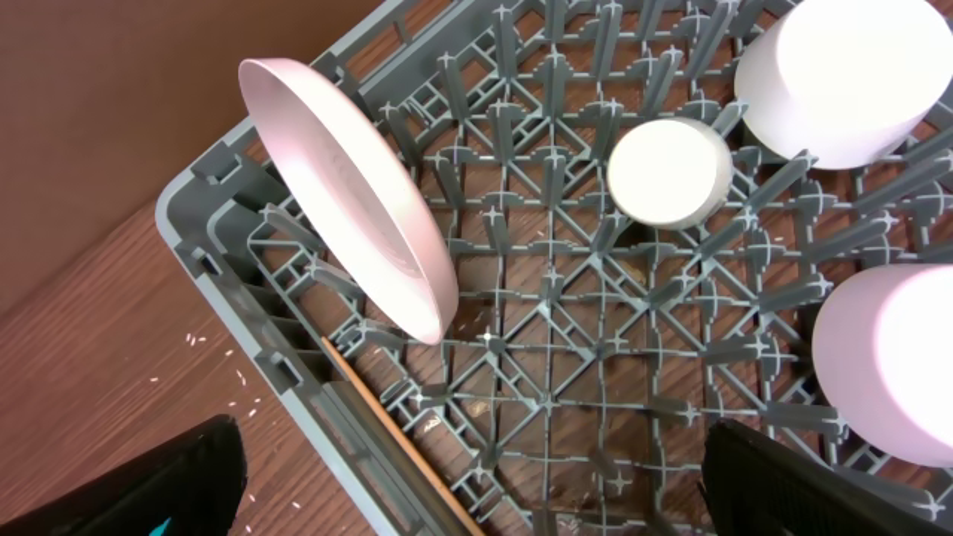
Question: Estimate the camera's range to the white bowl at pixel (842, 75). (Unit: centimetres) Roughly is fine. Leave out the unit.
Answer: 29

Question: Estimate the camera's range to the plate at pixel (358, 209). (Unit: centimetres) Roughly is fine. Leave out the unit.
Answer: 32

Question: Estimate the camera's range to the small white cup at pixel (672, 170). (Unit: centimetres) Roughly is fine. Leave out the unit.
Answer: 26

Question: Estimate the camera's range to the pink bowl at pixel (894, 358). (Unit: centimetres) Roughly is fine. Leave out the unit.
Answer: 25

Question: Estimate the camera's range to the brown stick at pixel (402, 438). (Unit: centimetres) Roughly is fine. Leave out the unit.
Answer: 34

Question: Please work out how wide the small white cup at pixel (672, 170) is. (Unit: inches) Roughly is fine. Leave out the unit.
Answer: 3

